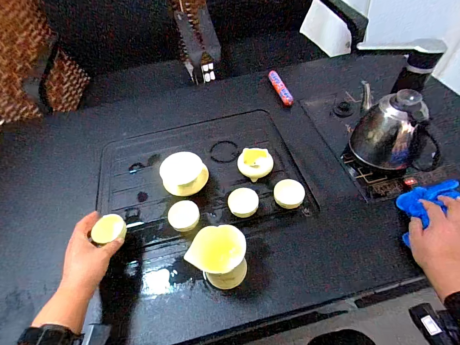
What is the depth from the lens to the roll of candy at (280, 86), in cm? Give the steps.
Edges: (270, 71), (291, 105)
True size across the view ≈ 12.2 cm
Size in the image = √((291 - 270)² + (105 - 71)²) = 40 px
Focal length ≈ 250 px
Depth = focal length · true size / size in the image = 250 · 12.2 / 40 = 76.2 cm
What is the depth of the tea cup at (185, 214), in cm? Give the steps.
Edges: (167, 216), (200, 216)
True size across the view ≈ 6.6 cm
Size in the image = 200 - 167 = 33 px
Depth = focal length · true size / size in the image = 250 · 6.6 / 33 = 50.0 cm
